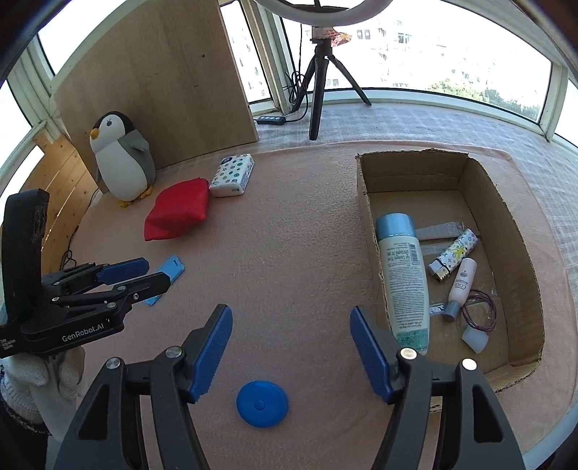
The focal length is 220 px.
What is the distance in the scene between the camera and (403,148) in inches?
12.22

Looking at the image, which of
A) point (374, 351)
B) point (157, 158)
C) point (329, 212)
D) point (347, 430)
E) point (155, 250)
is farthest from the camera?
point (157, 158)

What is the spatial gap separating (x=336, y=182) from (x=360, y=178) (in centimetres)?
8.8

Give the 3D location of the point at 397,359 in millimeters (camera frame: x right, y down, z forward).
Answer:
(40, 40, 69)

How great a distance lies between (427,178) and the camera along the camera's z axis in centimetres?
24.1

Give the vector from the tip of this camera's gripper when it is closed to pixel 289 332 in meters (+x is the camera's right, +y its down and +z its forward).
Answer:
(-0.002, 0.044, 0.088)

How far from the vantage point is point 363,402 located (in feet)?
0.547

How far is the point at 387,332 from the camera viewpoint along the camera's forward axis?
0.085 m

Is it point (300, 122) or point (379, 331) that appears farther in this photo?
point (300, 122)

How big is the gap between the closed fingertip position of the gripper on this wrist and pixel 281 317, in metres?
0.102

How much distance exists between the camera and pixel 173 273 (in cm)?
27.9

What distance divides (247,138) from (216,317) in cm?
39.0

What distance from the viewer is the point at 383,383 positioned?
0.063m

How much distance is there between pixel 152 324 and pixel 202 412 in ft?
0.451

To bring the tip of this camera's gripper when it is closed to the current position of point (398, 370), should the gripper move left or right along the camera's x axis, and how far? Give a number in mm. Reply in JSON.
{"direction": "right", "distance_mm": 38}

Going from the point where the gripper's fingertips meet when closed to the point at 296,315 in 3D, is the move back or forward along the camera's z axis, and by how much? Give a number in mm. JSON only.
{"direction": "forward", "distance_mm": 95}

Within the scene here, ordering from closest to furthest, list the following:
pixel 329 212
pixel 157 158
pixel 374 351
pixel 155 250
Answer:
pixel 374 351 < pixel 329 212 < pixel 155 250 < pixel 157 158

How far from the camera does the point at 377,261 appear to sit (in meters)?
0.167

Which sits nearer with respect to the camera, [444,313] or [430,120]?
[444,313]

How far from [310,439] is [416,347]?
132 millimetres

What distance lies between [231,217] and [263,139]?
19.5 centimetres

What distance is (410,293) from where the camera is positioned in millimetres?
174

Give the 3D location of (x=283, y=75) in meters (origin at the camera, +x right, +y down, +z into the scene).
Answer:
(-0.015, -0.367, 0.358)

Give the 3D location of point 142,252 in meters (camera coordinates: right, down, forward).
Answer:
(-0.251, 0.001, 0.323)

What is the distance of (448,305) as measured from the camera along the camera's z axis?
0.174 meters

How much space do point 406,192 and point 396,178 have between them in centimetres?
2.7
